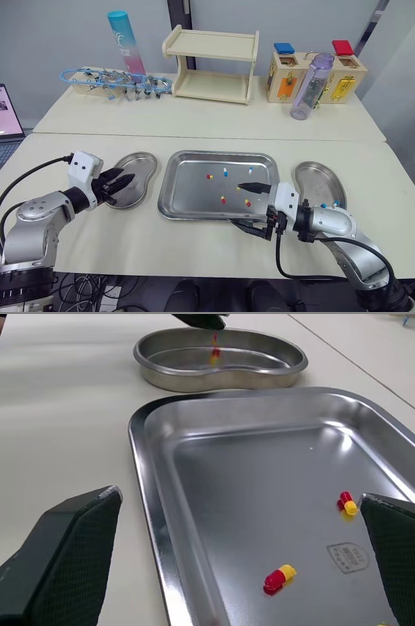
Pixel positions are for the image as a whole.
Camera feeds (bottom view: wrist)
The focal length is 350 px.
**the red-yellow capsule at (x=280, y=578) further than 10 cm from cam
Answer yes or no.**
yes

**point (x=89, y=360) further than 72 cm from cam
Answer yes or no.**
no

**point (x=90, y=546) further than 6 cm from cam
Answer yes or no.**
yes

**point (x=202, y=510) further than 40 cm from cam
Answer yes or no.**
no

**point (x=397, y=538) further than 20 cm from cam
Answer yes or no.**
no

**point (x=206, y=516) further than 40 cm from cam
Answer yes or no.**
no

